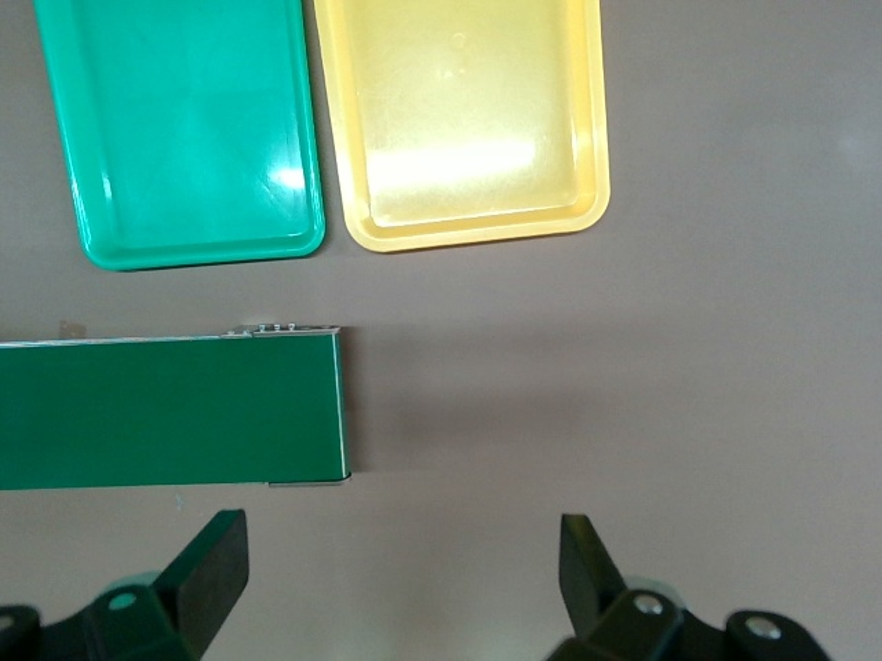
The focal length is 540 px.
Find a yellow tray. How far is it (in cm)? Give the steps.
Pixel: (466, 102)
Opposite edges: (332, 127), (603, 111)
Size in the image = √((603 - 332)² + (127 - 111)²) = 271 px
True size ≈ 26.5 cm
Distance from the camera = focal length · true size / size in the image = 540 · 26.5 / 271 = 52.8 cm
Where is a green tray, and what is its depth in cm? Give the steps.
Pixel: (182, 95)
Opposite edges: (62, 139), (311, 112)
Size in the image = √((311 - 62)² + (139 - 112)²) = 250 px
True size ≈ 25.3 cm
Distance from the camera = focal length · true size / size in the image = 540 · 25.3 / 250 = 54.6 cm
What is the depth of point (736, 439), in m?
0.59
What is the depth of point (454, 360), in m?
0.58
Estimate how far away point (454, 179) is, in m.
0.55
